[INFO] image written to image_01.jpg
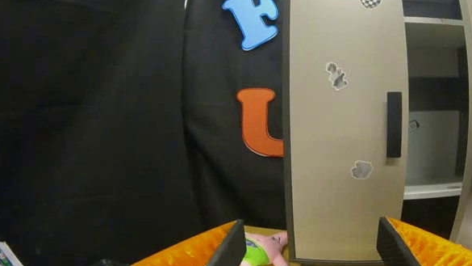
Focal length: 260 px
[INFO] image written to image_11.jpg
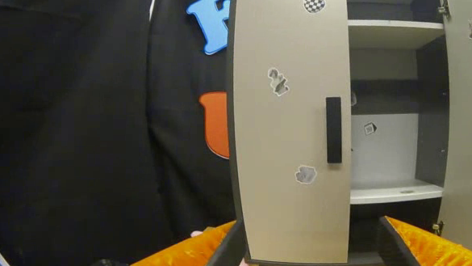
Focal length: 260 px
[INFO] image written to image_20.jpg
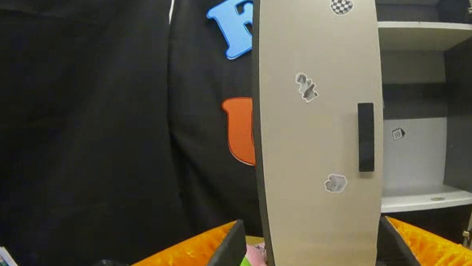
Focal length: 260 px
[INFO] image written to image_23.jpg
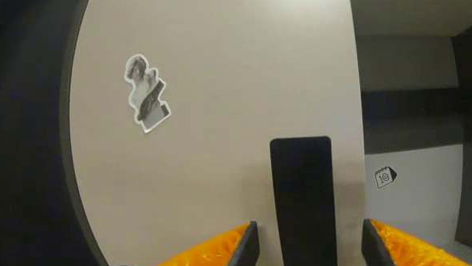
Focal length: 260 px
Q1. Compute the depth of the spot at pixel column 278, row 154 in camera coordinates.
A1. Depth: 141 mm.

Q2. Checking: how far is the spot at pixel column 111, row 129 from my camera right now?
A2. Its depth is about 202 mm.

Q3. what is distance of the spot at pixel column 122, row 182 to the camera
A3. 203 mm or so.

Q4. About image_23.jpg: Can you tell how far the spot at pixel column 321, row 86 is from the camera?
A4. Somewhere near 156 mm.

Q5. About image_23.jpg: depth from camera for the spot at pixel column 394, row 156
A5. Maybe 373 mm.

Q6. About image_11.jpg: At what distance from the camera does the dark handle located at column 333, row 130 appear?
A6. I'd estimate 480 mm.

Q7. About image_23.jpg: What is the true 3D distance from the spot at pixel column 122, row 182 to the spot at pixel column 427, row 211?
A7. Straight line: 478 mm.

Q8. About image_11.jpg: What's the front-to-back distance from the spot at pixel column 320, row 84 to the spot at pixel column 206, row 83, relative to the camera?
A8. Looks like 602 mm.

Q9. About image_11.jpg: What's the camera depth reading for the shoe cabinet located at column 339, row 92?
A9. It's roughly 484 mm from the lens.

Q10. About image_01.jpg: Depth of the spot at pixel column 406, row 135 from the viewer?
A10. I'd estimate 451 mm.

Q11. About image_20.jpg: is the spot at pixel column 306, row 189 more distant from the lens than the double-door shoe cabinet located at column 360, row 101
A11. yes

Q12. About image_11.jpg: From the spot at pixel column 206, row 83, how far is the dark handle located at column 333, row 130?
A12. Approximately 734 mm.

